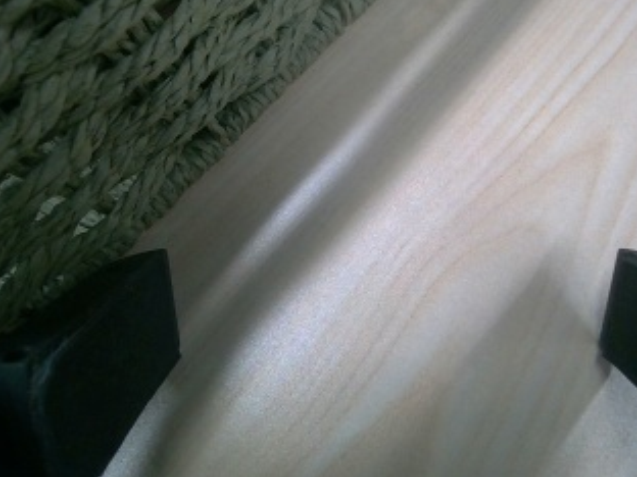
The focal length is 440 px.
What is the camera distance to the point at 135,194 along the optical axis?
95 millimetres

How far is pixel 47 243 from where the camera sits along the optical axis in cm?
8.5

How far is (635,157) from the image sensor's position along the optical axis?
10.9cm

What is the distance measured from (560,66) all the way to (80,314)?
0.129 metres

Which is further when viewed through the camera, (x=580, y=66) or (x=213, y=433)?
(x=580, y=66)

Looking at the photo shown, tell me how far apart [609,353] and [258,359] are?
0.253ft

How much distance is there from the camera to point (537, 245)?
10.3 cm

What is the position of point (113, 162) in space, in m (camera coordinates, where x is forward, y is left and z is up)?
(0.085, 0.038, 0.014)

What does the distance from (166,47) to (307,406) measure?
75 mm

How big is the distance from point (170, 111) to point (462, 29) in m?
0.086

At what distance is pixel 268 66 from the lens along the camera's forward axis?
10.4cm

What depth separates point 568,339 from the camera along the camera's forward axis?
0.096 m

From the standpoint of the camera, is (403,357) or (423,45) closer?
(403,357)

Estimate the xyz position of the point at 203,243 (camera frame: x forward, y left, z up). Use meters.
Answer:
(0.107, 0.027, -0.001)

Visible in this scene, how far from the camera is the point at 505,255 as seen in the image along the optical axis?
0.103 metres

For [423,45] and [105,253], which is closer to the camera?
[105,253]

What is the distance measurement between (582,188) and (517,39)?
1.87 inches

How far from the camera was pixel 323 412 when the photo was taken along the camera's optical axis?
0.094 meters

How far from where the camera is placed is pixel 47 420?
0.057m

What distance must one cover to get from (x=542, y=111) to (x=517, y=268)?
0.148 feet

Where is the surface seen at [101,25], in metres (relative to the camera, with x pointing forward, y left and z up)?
(0.066, 0.032, 0.031)
